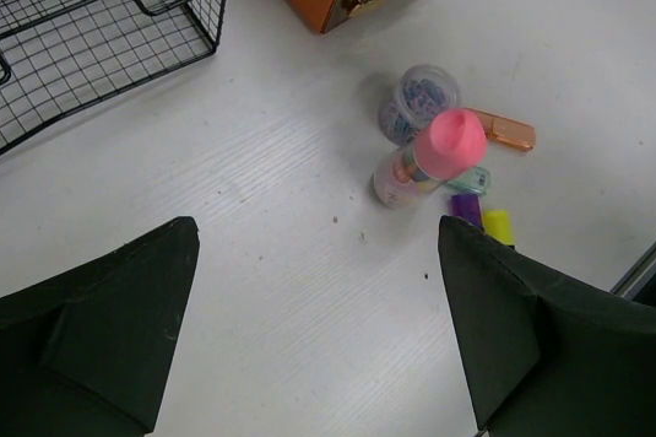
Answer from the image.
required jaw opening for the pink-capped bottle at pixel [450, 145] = 35 mm
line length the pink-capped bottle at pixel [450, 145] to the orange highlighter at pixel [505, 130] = 186 mm
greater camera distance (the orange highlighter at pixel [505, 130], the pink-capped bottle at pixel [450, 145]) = the orange highlighter
